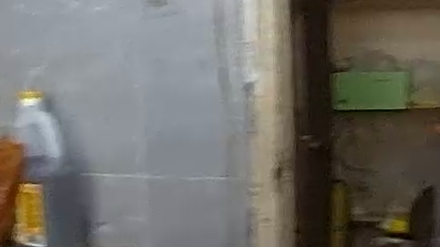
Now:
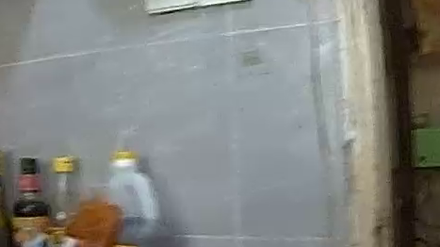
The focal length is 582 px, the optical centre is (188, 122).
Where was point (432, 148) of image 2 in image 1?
[353, 92]
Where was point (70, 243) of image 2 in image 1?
out of view
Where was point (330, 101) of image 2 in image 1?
[232, 43]
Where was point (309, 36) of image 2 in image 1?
out of view
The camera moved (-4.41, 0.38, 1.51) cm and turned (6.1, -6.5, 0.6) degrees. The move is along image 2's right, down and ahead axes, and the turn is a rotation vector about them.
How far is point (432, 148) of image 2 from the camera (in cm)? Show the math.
Same point in image 1: (353, 92)
Lens distortion: too large to triangulate
Depth by eye ≈ 178.6 cm
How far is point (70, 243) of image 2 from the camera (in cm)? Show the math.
Same point in image 1: out of view, so can't triangulate
Depth by eye ≈ 80.1 cm
